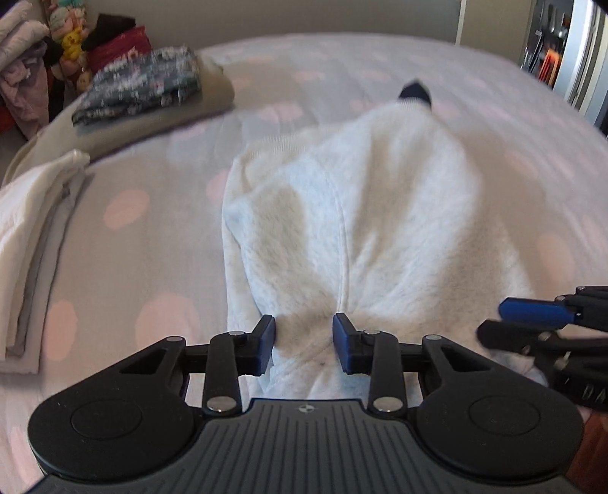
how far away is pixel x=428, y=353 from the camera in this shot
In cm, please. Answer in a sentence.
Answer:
It's 8.7 centimeters away.
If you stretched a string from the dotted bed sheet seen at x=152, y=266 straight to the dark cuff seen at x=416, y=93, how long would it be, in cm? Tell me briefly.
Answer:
Looks like 34.9 centimeters.
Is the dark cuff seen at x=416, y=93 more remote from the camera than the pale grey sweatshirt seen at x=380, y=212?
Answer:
yes
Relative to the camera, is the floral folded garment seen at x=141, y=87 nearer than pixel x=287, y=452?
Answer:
no
